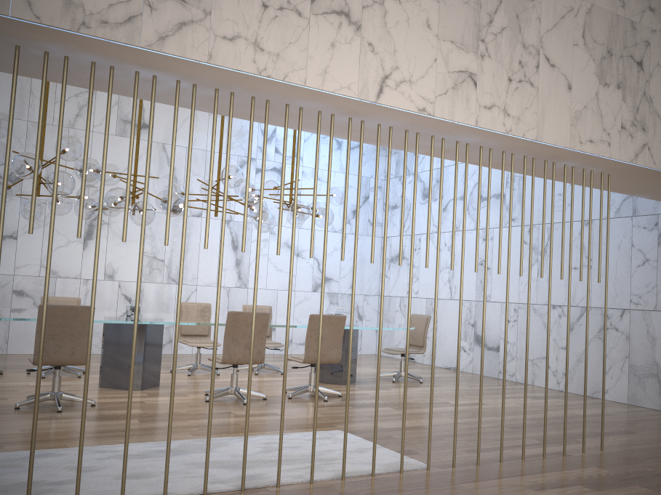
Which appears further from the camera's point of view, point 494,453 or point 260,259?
point 260,259

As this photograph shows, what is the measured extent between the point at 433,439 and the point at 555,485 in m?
1.41

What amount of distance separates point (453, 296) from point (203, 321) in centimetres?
561

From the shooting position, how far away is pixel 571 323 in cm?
936

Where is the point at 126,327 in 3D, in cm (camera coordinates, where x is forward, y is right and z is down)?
(751, -236, 93)

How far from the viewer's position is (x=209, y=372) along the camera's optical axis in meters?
9.37

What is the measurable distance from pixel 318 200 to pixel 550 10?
4823 millimetres

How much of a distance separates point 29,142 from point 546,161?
849 cm

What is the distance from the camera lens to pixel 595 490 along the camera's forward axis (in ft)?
14.4

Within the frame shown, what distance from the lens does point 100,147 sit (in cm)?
1106

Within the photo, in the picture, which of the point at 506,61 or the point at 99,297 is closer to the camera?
the point at 506,61

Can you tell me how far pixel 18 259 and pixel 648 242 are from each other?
9.36 metres

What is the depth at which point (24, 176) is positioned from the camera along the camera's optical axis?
6.65 metres

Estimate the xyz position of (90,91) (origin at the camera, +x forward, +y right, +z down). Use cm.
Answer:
(359, -133, -87)

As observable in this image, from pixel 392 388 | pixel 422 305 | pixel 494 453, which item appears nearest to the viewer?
pixel 494 453

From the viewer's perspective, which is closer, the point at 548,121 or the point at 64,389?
the point at 548,121

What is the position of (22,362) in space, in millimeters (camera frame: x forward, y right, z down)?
(9371, -4454, 1661)

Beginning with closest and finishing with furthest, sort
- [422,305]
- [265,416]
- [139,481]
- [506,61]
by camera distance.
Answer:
[139,481] < [506,61] < [265,416] < [422,305]

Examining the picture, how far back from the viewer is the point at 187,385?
8036 mm

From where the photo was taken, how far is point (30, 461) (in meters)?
3.38

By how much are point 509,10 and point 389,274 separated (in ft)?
29.4

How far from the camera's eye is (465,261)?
11.5 metres

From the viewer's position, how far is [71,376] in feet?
27.2
